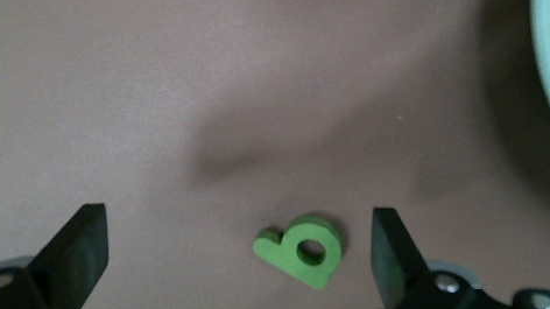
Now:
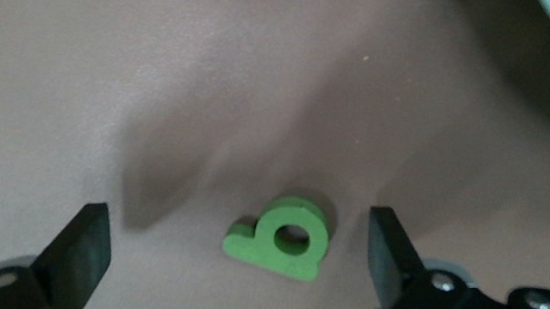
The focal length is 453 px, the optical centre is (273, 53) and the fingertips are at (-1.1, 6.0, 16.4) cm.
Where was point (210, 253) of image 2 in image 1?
[241, 250]
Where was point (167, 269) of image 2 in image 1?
[200, 256]
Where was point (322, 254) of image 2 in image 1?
[334, 269]
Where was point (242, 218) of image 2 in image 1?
[271, 227]
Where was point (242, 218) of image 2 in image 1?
[272, 227]
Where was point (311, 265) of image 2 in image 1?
[323, 276]
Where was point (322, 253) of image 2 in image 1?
[334, 268]
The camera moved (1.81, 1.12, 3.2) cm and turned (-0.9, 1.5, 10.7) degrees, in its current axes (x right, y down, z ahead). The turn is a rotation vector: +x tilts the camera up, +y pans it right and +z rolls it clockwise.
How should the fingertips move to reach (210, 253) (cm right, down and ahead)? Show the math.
In image 1: (241, 250)
Lens distortion: small
Without the rotation = (241, 250) rotated by (0.9, -1.5, -10.7) degrees = (266, 245)
Parallax in x = 266 - 210 = 56 px
Pixels from centre = 266 - 273 = -7 px
Depth = (focal length × move right - pixels from centre × move ahead) / parallax = (453 × 1.81 - (-7) × 3.2) / 56 = (819.93 - (-22.4)) / 56 = 842.33 / 56 = 15.0 cm
Right of the camera = (x - centre x) × depth / focal length = (210 - 273) × 15.0 / 453 = -2.1 cm
Down from the camera = (y - centre y) × depth / focal length = (253 - 53) × 15.0 / 453 = 6.6 cm
Offset = (right, down, depth) - fingertips = (-2.1, 6.6, 15.0) - (-1.1, 6.0, 16.4) = (-1.0, 0.6, -1.4) cm
Between the fingers? yes
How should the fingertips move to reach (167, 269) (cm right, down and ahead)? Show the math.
In image 1: (200, 256)
Lens distortion: small
Without the rotation = (200, 256) rotated by (0.9, -1.5, -10.7) degrees = (227, 259)
Parallax in x = 227 - 167 = 60 px
Pixels from centre = 227 - 273 = -46 px
Depth = (focal length × move right - pixels from centre × move ahead) / parallax = (453 × 1.81 - (-46) × 3.2) / 60 = (819.93 - (-147.2)) / 60 = 967.13 / 60 = 16.1 cm
Right of the camera = (x - centre x) × depth / focal length = (167 - 273) × 16.1 / 453 = -3.8 cm
Down from the camera = (y - centre y) × depth / focal length = (269 - 53) × 16.1 / 453 = 7.7 cm
Offset = (right, down, depth) - fingertips = (-3.8, 7.7, 16.1) - (-1.1, 6.0, 16.4) = (-2.7, 1.7, -0.3) cm
Between the fingers? maybe
